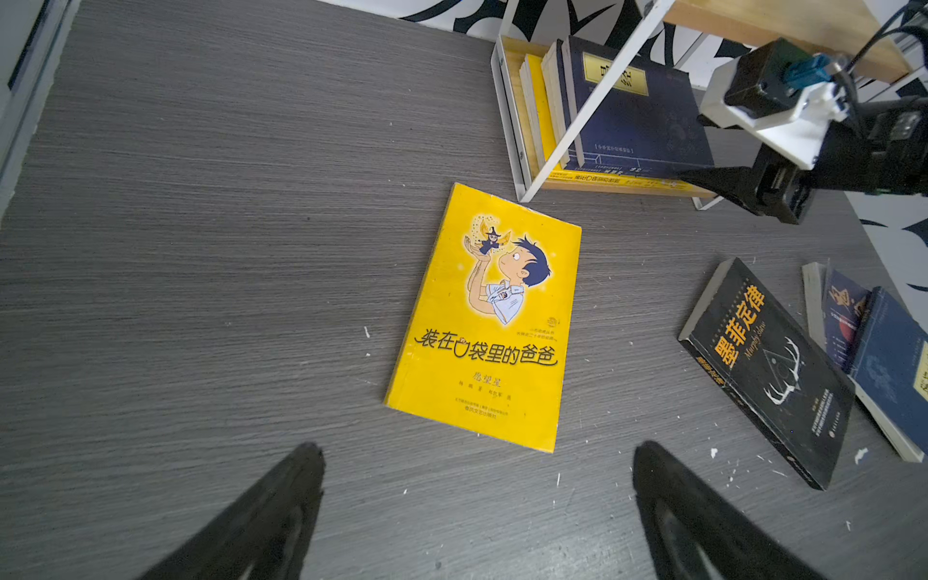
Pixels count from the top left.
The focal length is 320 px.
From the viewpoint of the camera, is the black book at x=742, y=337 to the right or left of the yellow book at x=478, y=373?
Right
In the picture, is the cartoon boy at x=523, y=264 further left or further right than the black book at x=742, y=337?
Left
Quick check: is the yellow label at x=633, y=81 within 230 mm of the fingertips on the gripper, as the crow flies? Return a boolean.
False
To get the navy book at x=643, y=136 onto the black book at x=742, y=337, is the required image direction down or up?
Down
